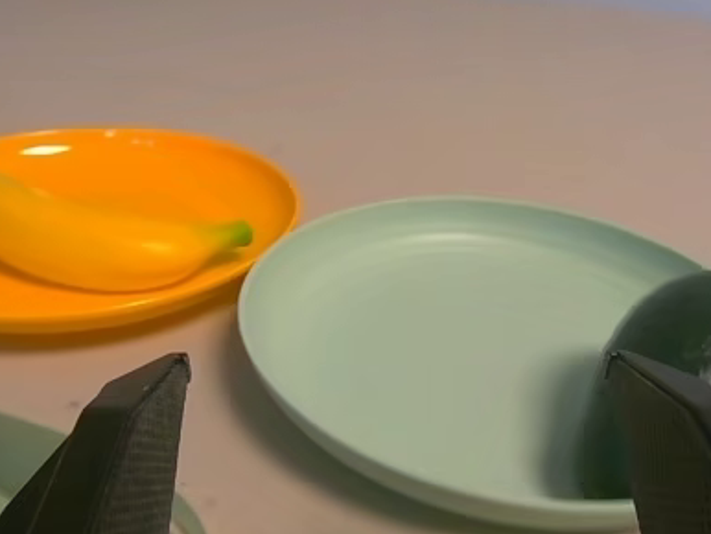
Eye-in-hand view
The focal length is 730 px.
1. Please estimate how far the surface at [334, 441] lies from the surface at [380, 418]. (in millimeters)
42
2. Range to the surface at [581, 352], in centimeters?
28.6
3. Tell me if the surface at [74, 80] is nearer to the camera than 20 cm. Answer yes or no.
No
